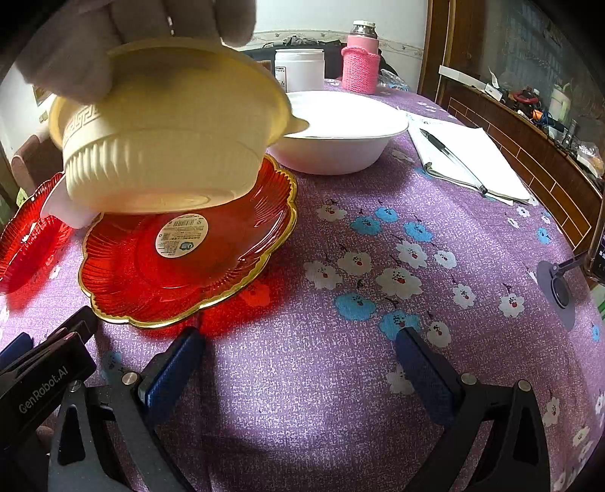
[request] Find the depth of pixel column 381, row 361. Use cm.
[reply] Approximately 10.3 cm.
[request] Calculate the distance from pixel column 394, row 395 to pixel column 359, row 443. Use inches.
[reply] Close to 1.1 in.
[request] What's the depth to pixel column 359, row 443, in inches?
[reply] It's about 3.1 in away.
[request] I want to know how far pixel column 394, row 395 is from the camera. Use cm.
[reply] Roughly 9.2 cm from the viewpoint.
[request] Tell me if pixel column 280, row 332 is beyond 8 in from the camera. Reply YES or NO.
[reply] NO
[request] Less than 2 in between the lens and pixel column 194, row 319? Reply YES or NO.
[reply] NO
